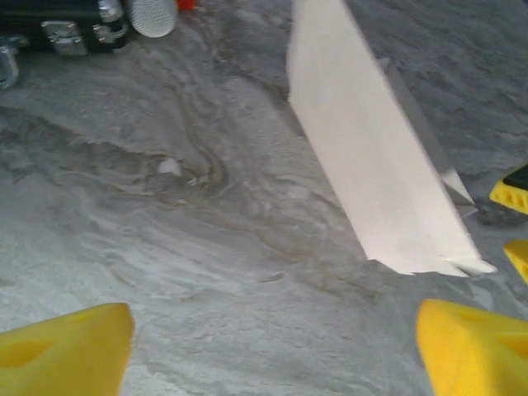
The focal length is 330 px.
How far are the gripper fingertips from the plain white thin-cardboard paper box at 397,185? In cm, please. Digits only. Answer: 14.5
